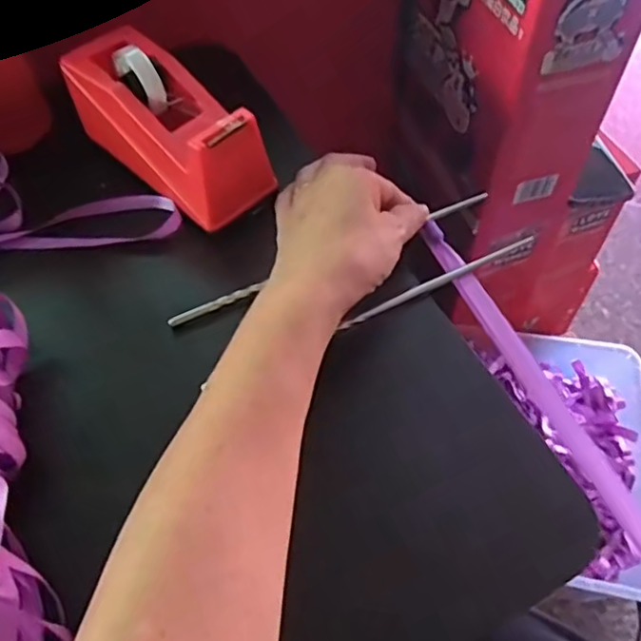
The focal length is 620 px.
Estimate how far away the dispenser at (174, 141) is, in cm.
40.7
